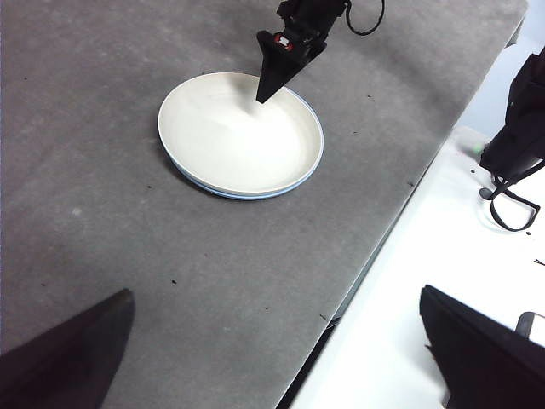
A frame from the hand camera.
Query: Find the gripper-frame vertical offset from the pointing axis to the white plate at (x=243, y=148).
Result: 3.5 cm down.
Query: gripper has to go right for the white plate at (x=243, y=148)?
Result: Nope.
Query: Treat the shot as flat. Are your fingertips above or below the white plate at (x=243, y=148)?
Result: Below.
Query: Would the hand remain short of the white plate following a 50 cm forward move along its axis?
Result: Nope.
